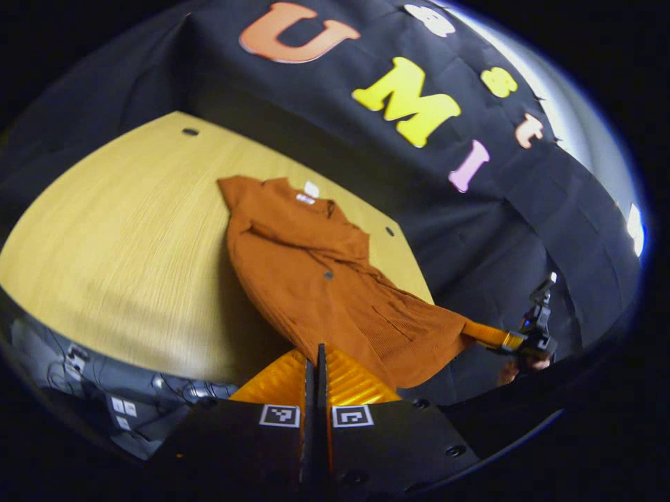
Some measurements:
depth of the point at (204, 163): 17 inches.
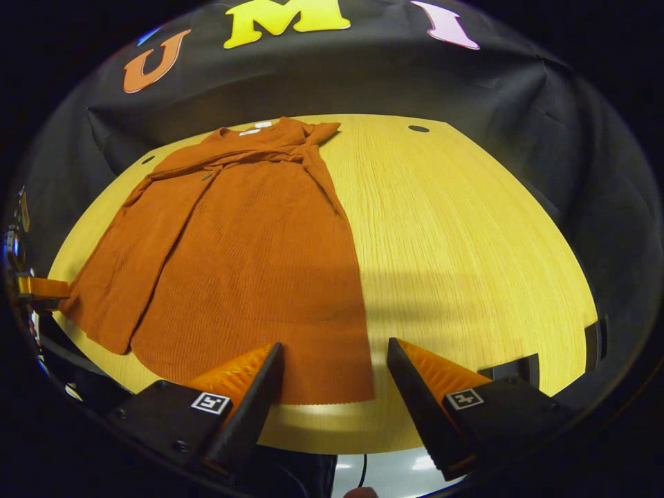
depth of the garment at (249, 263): 8 inches.
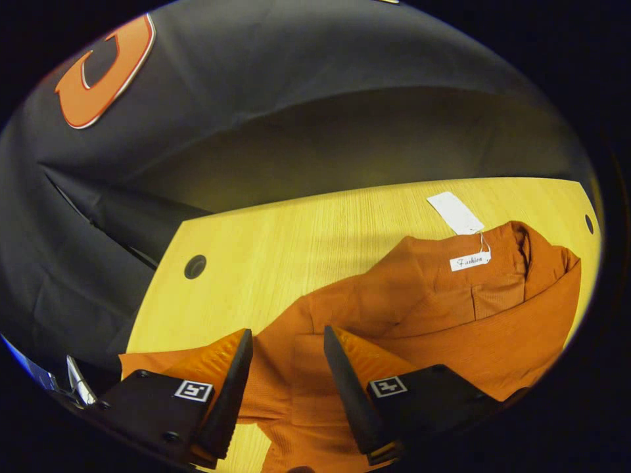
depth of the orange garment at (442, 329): 6 inches.
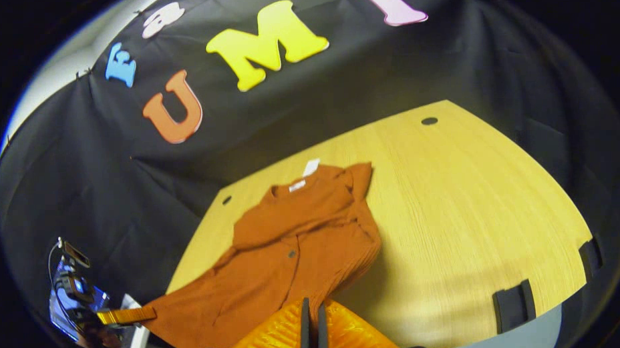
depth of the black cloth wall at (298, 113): 30 inches.
